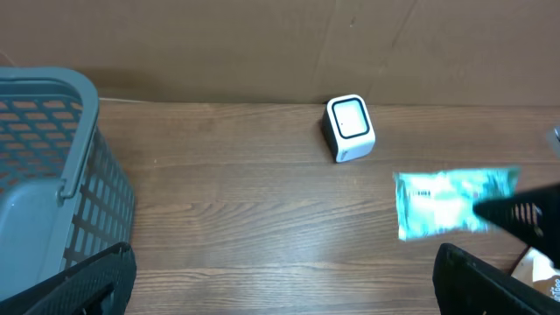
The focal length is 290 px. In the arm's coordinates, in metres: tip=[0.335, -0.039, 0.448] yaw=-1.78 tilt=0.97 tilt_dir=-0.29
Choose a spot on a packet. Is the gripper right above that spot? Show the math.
Packet: at (438, 196)
Going straight down, the gripper lands at: (251, 304)
Offset right in the picture ≈ 0.208 m
Offset up in the picture ≈ 0.107 m
Picture right, in the arm's axes = (cos(yaw), sin(yaw)) = (cos(-1.78), sin(-1.78)) = (-0.208, -0.978)
Picture up, in the arm's axes = (-sin(yaw), cos(yaw)) = (0.978, -0.208)
Move = offset right · picture right + offset up · picture up = 0.208 · (-0.208, -0.978) + 0.107 · (0.978, -0.208) = (0.061, -0.226) m
New position = tip + move = (0.335, -0.039) + (0.061, -0.226) = (0.396, -0.265) m
Length of the move = √(0.061² + (-0.226)²) = 0.234 m
Lined up (within 0.02 m)? 0.234 ≥ 0.02, so no
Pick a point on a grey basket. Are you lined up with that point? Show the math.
Grey basket: at (66, 195)
Going straight down, the gripper lands at: (251, 304)
Offset right in the picture ≈ -0.201 m
Offset up in the picture ≈ 0.088 m
Picture right, in the arm's axes = (cos(yaw), sin(yaw)) = (cos(-1.78), sin(-1.78)) = (-0.208, -0.978)
Picture up, in the arm's axes = (-sin(yaw), cos(yaw)) = (0.978, -0.208)
Move = offset right · picture right + offset up · picture up = -0.201 · (-0.208, -0.978) + 0.088 · (0.978, -0.208) = (0.128, 0.178) m
New position = tip + move = (0.335, -0.039) + (0.128, 0.178) = (0.463, 0.139) m
Length of the move = √(0.128² + 0.178²) = 0.219 m
Lined up (within 0.02 m)? 0.219 ≥ 0.02, so no
